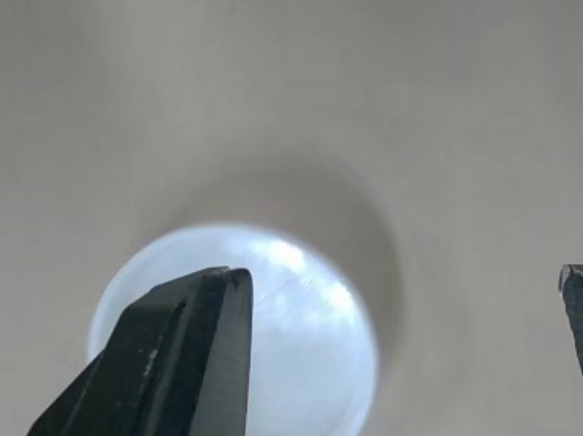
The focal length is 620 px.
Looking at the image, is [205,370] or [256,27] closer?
[205,370]

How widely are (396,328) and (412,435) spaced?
25 mm

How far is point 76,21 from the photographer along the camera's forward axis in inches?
5.97

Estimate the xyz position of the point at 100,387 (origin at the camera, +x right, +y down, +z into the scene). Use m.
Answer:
(-0.020, 0.018, 0.067)

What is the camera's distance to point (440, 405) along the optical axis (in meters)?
0.14

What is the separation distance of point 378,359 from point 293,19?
82mm

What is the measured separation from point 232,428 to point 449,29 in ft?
0.33

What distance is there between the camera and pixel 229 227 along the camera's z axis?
5.80 inches

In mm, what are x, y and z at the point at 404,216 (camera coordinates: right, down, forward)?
(26, 0, 143)

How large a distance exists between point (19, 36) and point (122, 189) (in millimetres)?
44

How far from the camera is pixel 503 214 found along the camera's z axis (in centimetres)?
13.9

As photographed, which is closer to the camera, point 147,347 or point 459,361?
point 147,347

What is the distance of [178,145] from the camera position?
0.492 ft

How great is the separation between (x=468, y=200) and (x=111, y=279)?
3.45 inches

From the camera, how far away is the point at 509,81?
0.449ft

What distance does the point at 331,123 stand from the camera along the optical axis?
0.474 ft

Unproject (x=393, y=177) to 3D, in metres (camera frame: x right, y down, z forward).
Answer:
(0.024, -0.010, 0.143)

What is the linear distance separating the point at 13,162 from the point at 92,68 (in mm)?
30

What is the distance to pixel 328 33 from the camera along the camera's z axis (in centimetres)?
14.3

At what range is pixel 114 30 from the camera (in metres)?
0.15

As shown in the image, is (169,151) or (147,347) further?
(169,151)
